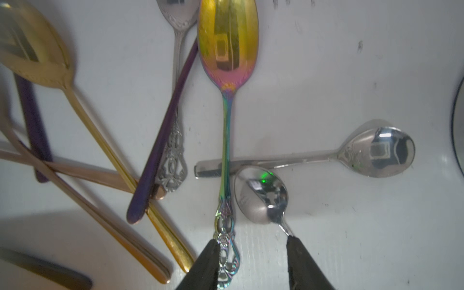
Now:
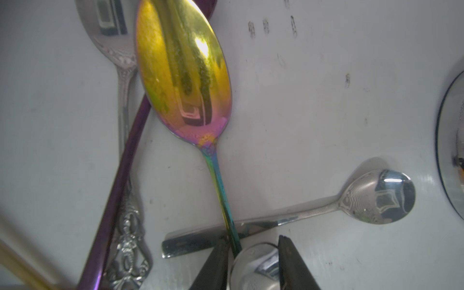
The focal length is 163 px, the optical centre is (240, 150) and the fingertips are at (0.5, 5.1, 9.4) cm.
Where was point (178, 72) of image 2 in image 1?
[219, 24]
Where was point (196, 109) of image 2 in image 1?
[226, 53]
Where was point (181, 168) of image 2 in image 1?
[212, 108]
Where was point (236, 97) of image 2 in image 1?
[258, 56]
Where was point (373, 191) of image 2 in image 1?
[369, 143]
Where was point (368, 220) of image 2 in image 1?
[365, 173]
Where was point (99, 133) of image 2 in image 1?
[160, 75]
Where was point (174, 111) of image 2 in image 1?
[211, 55]
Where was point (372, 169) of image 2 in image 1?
[373, 127]
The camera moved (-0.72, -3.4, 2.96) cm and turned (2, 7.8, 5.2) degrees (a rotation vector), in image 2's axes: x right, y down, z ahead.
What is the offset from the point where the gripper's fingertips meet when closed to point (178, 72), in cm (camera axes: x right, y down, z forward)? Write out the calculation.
Match in image 1: (219, 24)
Lens distortion: small, but non-square pixels can throw off triangulation
Estimated depth ≈ 7.8 cm
Right of the camera ≈ -2.9 cm
Down from the camera ≈ -3.5 cm
Offset = (right, down, depth) - fingertips = (-2.9, -3.5, 7.8) - (0.5, 5.1, 9.4) = (-3.4, -8.6, -1.6) cm
If I closed now, would that point be between the fingertips? no
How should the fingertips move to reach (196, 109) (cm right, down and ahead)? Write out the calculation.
Match in image 1: (226, 53)
Lens distortion: small, but non-square pixels can throw off triangulation
Estimated depth ≈ 8.3 cm
Right of the camera = (x - centre x) * depth / focal length = (196 - 240) * 8.3 / 163 = -2.2 cm
Down from the camera = (y - centre y) * depth / focal length = (109 - 150) * 8.3 / 163 = -2.1 cm
Offset = (right, down, depth) - fingertips = (-2.2, -2.1, 8.3) - (0.5, 5.1, 9.4) = (-2.7, -7.2, -1.1) cm
If I closed now, would that point be between the fingertips? no
